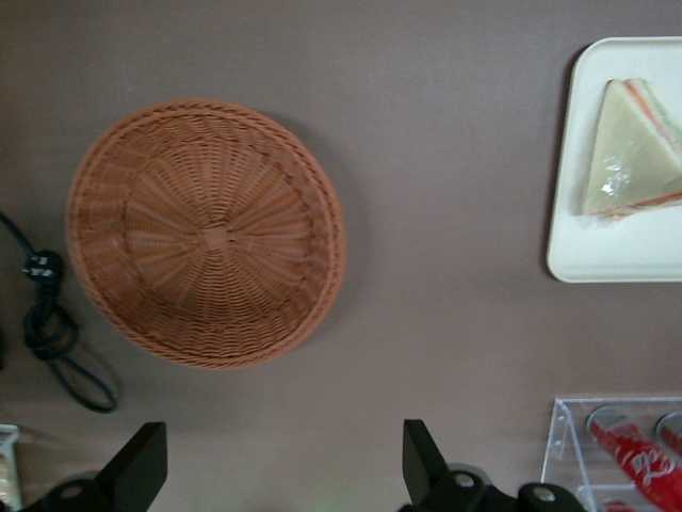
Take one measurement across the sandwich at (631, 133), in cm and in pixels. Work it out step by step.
Physical span ≈ 14.4 cm
Edges: (631, 79), (631, 212)
Span in pixels = 212 - 79 = 133 px
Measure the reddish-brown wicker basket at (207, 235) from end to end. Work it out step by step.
Physical span ≈ 29.0 cm
Edges: (67, 233), (344, 233)
Span in pixels = 344 - 67 = 277 px
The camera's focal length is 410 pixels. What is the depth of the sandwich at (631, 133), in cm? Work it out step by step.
Distance from the camera = focal length × physical span / span in pixels = 410 × 14.4 / 133 = 44.4 cm
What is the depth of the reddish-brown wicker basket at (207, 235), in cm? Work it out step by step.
Distance from the camera = focal length × physical span / span in pixels = 410 × 29.0 / 277 = 42.9 cm
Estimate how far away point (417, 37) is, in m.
0.430
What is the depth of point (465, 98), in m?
0.447
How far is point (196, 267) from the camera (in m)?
0.485
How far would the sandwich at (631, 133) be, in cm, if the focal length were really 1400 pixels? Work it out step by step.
Distance from the camera = focal length × physical span / span in pixels = 1400 × 14.4 / 133 = 151.6 cm
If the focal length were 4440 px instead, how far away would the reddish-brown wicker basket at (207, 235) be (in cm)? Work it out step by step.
Distance from the camera = focal length × physical span / span in pixels = 4440 × 29.0 / 277 = 464.8 cm
